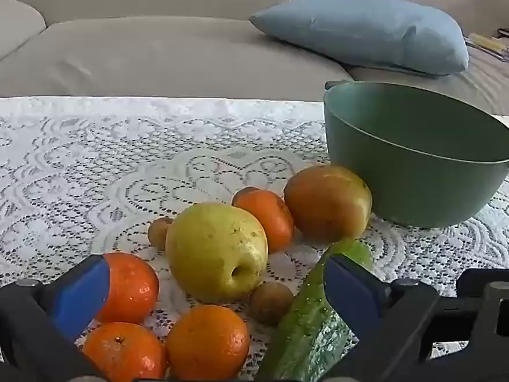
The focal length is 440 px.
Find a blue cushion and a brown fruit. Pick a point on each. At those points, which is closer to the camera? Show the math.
Blue cushion: pixel (353, 28), depth ≈ 80.2 cm
Brown fruit: pixel (328, 201), depth ≈ 30.1 cm
Depths: 30.1 < 80.2
Closer: brown fruit
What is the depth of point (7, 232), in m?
0.316
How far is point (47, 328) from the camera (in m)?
0.075
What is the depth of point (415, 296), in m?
0.086
